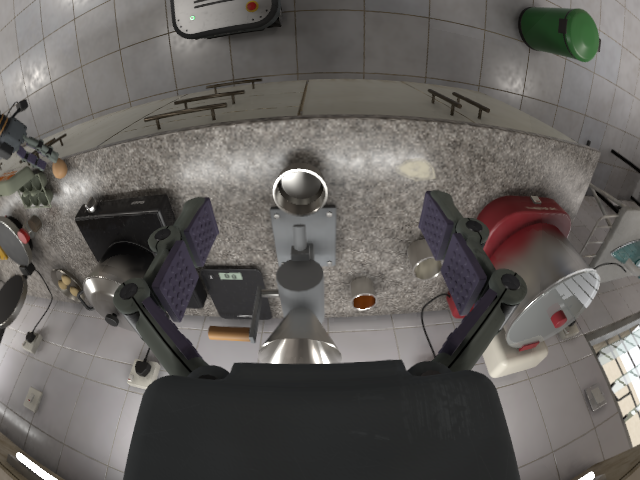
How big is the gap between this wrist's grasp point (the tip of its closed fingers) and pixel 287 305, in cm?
35.4

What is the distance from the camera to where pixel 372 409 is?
1.69 inches

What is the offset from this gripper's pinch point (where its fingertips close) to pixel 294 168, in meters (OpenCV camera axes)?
(-0.045, -0.114, 0.357)

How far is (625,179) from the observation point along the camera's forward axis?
1.351 metres

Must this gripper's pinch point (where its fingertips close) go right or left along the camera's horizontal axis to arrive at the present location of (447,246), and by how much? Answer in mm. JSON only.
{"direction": "right", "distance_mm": 59}

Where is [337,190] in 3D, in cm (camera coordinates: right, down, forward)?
(3.6, -10.1, 57.0)

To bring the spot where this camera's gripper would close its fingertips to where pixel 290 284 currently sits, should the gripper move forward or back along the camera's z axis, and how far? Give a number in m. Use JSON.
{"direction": "forward", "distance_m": 0.305}

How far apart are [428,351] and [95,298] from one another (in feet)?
2.886

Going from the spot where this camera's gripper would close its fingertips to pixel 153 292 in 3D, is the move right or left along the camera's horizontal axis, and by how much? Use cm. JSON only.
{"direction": "left", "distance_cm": 6.3}

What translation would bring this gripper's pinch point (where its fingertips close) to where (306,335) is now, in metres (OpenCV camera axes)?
(-0.017, 0.145, 0.231)

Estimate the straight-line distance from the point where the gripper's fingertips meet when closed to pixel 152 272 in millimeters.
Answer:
82

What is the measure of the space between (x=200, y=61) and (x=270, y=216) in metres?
1.002

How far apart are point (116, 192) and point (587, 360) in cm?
151.3

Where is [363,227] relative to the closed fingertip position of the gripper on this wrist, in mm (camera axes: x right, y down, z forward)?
(99, -13, 491)

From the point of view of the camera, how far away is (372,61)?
1.083m

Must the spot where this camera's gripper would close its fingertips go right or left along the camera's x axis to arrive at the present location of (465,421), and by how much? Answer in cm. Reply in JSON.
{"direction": "right", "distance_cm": 2.7}

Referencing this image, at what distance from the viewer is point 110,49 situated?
92.6cm

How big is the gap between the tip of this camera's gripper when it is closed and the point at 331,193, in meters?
0.443

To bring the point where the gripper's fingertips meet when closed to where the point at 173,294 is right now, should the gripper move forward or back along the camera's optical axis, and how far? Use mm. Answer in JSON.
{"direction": "back", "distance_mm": 44}

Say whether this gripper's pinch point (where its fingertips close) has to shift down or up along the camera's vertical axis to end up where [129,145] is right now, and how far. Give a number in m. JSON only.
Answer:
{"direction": "up", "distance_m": 0.186}
